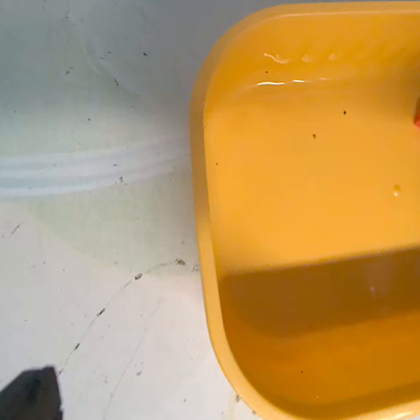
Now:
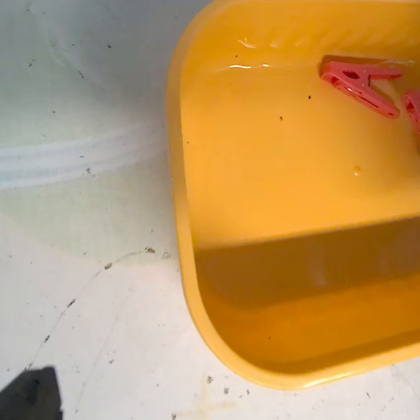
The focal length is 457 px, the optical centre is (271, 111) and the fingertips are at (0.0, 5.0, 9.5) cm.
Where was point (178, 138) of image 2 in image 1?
[202, 157]
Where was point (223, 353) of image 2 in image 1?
[244, 390]
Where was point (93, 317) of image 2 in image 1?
[122, 327]
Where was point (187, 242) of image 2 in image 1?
[210, 266]
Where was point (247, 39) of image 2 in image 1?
[279, 54]
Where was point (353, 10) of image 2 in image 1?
[393, 23]
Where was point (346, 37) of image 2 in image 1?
[385, 50]
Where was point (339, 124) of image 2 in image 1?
[377, 141]
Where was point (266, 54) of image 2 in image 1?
[299, 69]
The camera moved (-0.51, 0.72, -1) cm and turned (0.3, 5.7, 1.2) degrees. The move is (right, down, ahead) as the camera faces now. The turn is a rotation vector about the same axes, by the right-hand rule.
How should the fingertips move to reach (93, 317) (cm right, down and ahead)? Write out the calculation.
In image 1: (122, 327)
Lens distortion: small
Corrected for the turn = (122, 327) rotated by (-0.3, -5.7, -1.2) degrees = (74, 342)
Shift in y = 342 - 317 = 25 px
Pixels from centre = 342 - 111 = 231 px
Depth = (focal length * move down - pixels from centre * move ahead) / shift = (457 * 0.72 - 231 * (-1)) / 25 = (329.04 - (-231)) / 25 = 560.04 / 25 = 22.4 cm
Right of the camera ≈ -8.7 cm
Down from the camera ≈ 9.4 cm
From the fingertips = (right, down, depth) - fingertips = (-8.7, 9.4, 22.4) - (0.0, 5.0, 9.5) = (-8.7, 4.4, 12.9) cm
Is that point where the fingertips would close? no
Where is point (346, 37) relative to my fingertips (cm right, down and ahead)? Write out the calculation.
In image 1: (385, 50)
Lens distortion: small, but non-square pixels can throw off triangulation
Depth by eye ≈ 27.0 cm
Right of the camera ≈ 4.4 cm
Down from the camera ≈ -4.1 cm
From the fingertips = (right, down, depth) - fingertips = (4.4, -4.1, 27.0) - (0.0, 5.0, 9.5) = (4.4, -9.1, 17.5) cm
Is that point where the fingertips would close? no
